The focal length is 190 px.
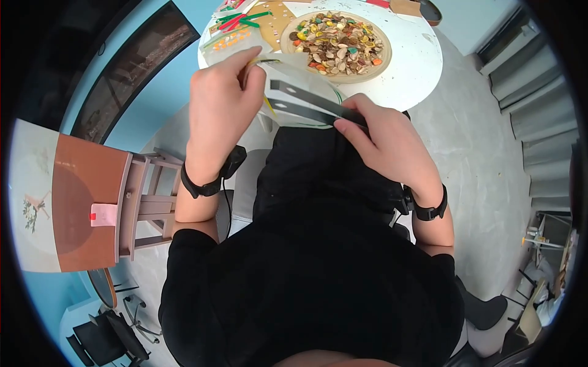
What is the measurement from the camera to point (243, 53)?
0.489ft

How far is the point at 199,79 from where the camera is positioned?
13.5 cm

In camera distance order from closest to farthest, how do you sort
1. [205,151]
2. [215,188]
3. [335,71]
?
[205,151], [215,188], [335,71]

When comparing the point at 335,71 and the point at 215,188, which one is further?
the point at 335,71

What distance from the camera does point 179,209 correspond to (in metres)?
0.293

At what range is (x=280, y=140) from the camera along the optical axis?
493 mm

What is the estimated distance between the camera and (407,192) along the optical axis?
0.862 feet

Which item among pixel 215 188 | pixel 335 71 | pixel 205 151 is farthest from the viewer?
pixel 335 71

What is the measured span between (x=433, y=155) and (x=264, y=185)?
3.362 ft

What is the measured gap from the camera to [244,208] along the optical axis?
0.620m

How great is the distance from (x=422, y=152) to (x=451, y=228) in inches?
8.17

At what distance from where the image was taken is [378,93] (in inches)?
15.68

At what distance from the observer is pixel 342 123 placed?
218 millimetres

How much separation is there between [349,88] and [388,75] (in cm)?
12.9

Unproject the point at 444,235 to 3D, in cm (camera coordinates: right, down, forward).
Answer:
(27.5, 9.4, 26.5)

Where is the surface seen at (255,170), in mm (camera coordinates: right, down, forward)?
(-139, -49, 598)

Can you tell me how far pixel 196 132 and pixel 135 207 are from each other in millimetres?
769

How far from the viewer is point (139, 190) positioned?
0.606m

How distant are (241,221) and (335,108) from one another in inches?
20.23

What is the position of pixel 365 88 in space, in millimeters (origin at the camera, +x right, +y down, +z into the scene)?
(168, -241, 400)

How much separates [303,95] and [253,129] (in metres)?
0.880
